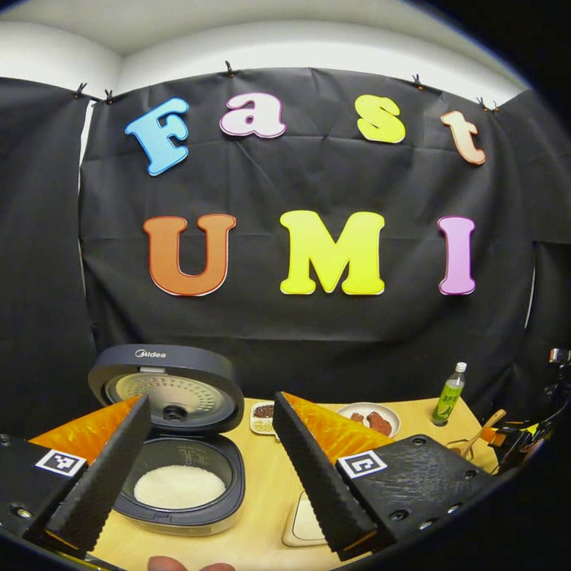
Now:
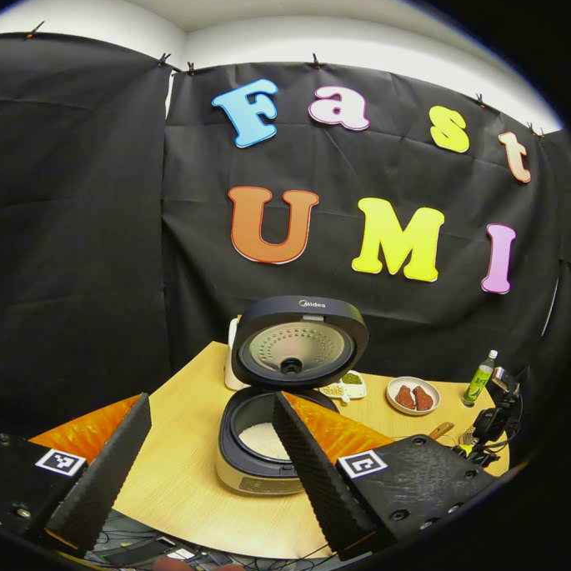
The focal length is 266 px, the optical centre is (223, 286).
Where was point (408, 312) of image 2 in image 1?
[354, 331]
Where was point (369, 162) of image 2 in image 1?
[289, 171]
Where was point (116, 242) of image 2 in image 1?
[38, 285]
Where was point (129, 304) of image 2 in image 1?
[59, 346]
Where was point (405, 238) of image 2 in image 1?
[339, 250]
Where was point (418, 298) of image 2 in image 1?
[365, 314]
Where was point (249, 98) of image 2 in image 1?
[160, 121]
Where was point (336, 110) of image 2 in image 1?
[249, 119]
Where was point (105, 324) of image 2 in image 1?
[38, 367]
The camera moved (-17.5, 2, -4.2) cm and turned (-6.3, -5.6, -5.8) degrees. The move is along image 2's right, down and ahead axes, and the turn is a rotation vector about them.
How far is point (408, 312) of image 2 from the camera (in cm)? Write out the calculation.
Match in image 1: (354, 331)
Lens distortion: too large to triangulate
Depth ≈ 75.1 cm
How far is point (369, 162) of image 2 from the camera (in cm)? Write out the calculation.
Match in image 1: (289, 171)
Lens distortion: too large to triangulate
Depth ≈ 69.6 cm
